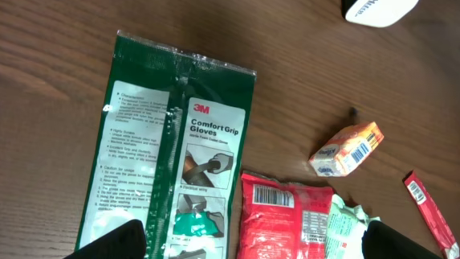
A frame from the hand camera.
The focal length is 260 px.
Is the red stick packet located at (435, 219) closer to the image's right edge than to its left edge? Return JSON. -> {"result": "yes"}
In the picture, if the green glove pack located at (176, 108) slid a little to the left, would the sideways gap between the green glove pack located at (176, 108) and the white barcode scanner located at (374, 12) widen? Return JSON. -> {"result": "yes"}
If the green glove pack located at (176, 108) drifted to the right in the image and the red stick packet located at (435, 219) didn't move, would the two get closer horizontally? Return JSON. -> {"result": "yes"}
Trimming the image from the bottom edge upward, which of the red stick packet located at (435, 219) or the green glove pack located at (176, 108) stays visible longer? Return JSON. -> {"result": "the green glove pack"}
